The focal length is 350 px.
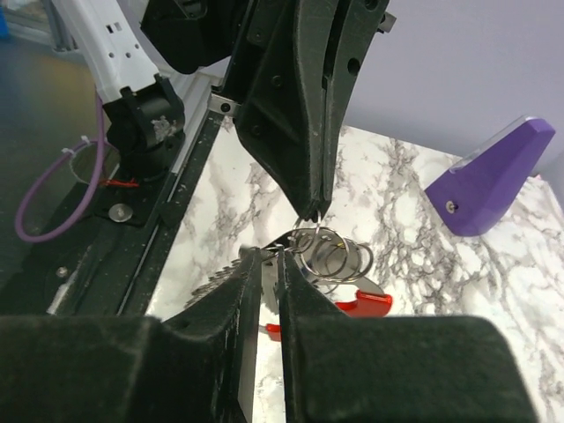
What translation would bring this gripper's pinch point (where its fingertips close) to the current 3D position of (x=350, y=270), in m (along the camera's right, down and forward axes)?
(0.038, 0.008, 0.021)

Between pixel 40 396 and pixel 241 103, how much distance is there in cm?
19.4

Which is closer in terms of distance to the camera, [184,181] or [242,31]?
[242,31]

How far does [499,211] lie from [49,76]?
798mm

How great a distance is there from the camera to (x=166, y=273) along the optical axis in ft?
1.43

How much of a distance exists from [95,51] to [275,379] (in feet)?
1.35

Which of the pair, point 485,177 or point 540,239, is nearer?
point 485,177

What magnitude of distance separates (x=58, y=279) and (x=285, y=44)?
0.38m

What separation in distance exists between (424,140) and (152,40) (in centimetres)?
62.5

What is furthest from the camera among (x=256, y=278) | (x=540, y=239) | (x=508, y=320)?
(x=540, y=239)

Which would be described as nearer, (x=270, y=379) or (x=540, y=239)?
(x=270, y=379)

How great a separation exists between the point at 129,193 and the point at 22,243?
139mm

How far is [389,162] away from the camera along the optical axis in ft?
2.19

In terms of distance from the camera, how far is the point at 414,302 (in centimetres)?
48.8

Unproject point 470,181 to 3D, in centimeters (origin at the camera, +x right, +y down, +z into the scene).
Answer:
(29.6, -5.0, 54.7)

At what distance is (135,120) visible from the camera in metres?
0.40

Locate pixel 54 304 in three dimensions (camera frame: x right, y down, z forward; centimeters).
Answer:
(-25.6, 10.1, 38.0)

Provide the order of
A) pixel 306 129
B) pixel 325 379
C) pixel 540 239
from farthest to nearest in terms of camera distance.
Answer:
pixel 540 239 → pixel 306 129 → pixel 325 379

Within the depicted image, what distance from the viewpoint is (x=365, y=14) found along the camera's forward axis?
0.561ft

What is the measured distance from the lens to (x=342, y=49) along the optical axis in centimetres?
17.1

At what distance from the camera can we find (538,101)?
66.4cm

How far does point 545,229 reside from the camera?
0.65 metres

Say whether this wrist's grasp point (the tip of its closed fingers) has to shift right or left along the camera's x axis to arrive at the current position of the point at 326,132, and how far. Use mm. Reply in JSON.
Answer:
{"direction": "right", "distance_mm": 26}

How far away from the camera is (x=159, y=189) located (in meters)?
0.50

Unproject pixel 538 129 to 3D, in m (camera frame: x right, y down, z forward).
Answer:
(0.344, -0.113, 0.464)

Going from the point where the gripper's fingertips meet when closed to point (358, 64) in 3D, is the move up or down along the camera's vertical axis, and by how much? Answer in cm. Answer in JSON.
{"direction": "up", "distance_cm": 9.6}

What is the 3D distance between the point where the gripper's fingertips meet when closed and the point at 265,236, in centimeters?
35.3
